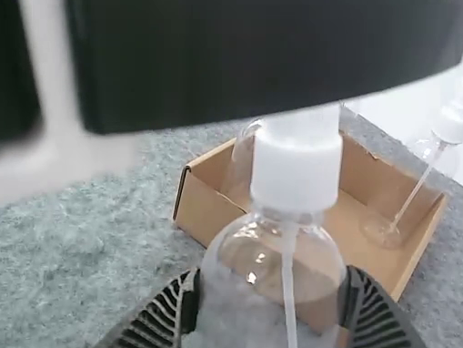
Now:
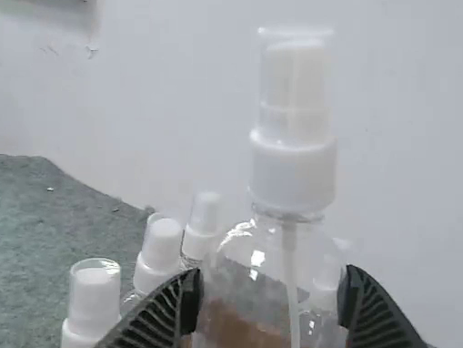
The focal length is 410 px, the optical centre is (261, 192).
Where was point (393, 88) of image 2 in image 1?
out of view
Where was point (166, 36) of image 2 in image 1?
out of view
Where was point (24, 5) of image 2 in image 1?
out of view
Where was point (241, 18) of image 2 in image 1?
out of view
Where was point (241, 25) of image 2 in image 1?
out of view
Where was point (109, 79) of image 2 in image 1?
out of view
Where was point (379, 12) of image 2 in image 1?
out of view
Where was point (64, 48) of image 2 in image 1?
out of view
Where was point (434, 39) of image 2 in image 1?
out of view
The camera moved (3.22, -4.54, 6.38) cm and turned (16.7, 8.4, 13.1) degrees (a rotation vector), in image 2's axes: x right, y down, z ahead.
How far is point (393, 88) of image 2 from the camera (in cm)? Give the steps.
Same point in image 1: out of view, so can't triangulate
Depth ≈ 38.8 cm
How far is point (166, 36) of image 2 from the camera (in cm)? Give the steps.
Same point in image 1: out of view, so can't triangulate
Depth ≈ 50.0 cm
